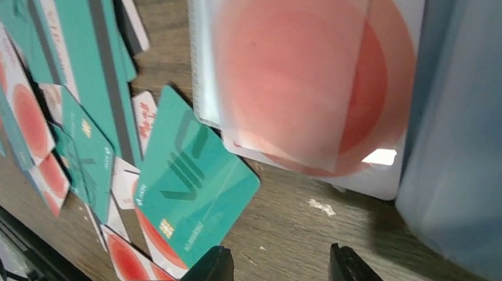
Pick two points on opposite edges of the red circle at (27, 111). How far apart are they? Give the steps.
Real span ~ 5.2 cm
Edge pixels: (16, 86), (46, 154)
Apparent span = sqrt((46 - 16)**2 + (154 - 86)**2) = 74 px
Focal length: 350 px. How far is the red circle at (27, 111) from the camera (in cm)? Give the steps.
Depth = focal length * real span / apparent span = 350 * 5.2 / 74 = 24.6 cm
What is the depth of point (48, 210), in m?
0.331
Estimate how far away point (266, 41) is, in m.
0.083
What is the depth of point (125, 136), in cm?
16.8
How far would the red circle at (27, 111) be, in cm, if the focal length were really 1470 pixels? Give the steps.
Depth = focal length * real span / apparent span = 1470 * 5.2 / 74 = 103.3 cm
